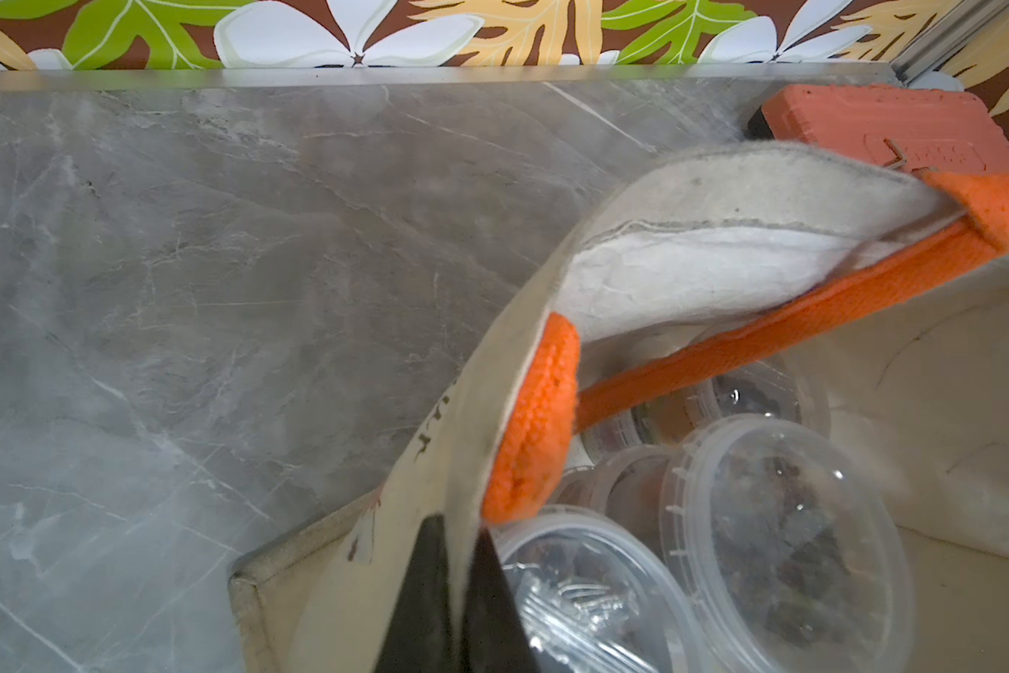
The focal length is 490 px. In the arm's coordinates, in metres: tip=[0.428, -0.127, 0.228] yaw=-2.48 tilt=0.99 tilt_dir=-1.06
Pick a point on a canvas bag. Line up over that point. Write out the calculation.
Canvas bag: at (757, 290)
Where the gripper would land: (365, 558)
Gap right in the image ≈ 0.113 m
Gap up in the image ≈ 0.075 m
Image right, in the arm's axes = (cos(yaw), sin(yaw)) = (cos(-2.48), sin(-2.48)) = (-0.789, -0.614)
Image up, in the arm's axes = (-sin(yaw), cos(yaw)) = (0.614, -0.789)
Move = gap right × image right + gap up × image up = 0.113 × (-0.789, -0.614) + 0.075 × (0.614, -0.789) = (-0.043, -0.129) m
Target = tip + move = (0.428, -0.127) + (-0.043, -0.129) = (0.385, -0.256) m
Length of the move = √((-0.043)² + (-0.129)²) = 0.136 m
Lined up before the move (within 0.02 m)? 0.136 ≥ 0.02, so no
